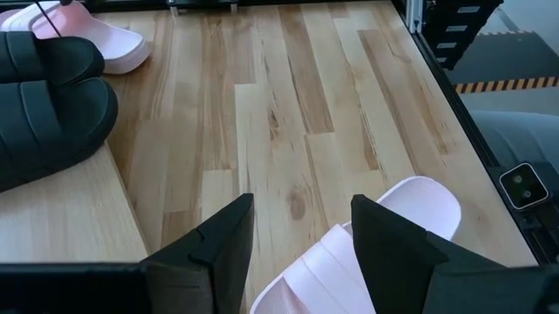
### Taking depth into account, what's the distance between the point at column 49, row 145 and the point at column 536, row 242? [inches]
20.5 in

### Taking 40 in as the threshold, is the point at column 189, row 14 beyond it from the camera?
no

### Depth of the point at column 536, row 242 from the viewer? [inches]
12.6 in

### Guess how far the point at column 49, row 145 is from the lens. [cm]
26.0 cm

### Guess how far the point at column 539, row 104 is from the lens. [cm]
165.4 cm

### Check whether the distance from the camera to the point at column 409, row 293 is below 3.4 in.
yes

